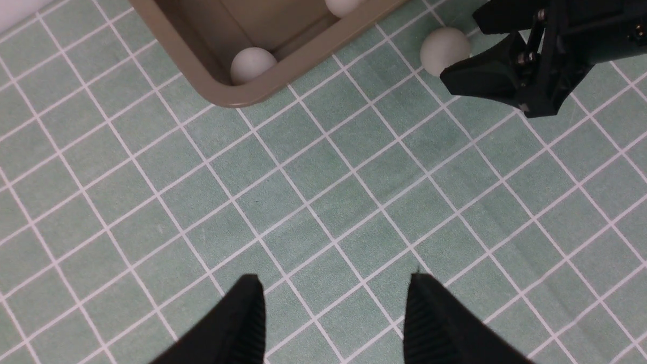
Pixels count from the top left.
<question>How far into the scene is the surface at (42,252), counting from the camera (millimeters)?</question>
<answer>383</answer>
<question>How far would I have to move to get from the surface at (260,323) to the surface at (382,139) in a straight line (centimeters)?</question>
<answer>30.7</answer>
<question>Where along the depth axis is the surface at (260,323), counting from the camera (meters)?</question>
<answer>0.106</answer>
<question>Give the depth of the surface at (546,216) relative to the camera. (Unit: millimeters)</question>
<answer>386</answer>
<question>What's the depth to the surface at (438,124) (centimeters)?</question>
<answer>40.3</answer>
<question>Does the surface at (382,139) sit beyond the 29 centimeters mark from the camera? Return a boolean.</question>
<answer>True</answer>
